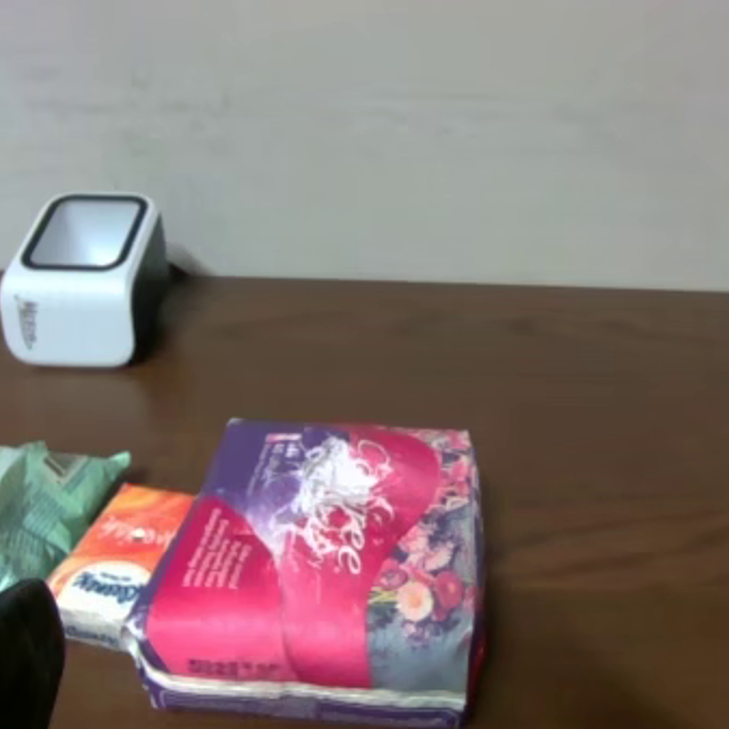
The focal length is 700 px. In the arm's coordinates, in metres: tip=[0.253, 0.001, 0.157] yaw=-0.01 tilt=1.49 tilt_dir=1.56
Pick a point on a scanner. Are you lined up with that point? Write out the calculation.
Scanner: at (80, 274)
Where the gripper would land if it went straight down: below the picture
Gap right in the picture ≈ -0.208 m
Gap up in the picture ≈ 0.353 m
Picture right, in the arm's axes = (cos(yaw), sin(yaw)) = (cos(-0.01), sin(-0.01)) = (1.000, -0.010)
Picture up, in the arm's axes = (-sin(yaw), cos(yaw)) = (0.010, 1.000)
Move = gap right × picture right + gap up × picture up = -0.208 × (1.000, -0.010) + 0.353 × (0.010, 1.000) = (-0.204, 0.355) m
Target = tip + move = (0.253, 0.001) + (-0.204, 0.355) = (0.049, 0.356) m
Length of the move = √((-0.204)² + 0.355²) = 0.409 m
Lined up (within 0.02 m)? 0.409 ≥ 0.02, so no
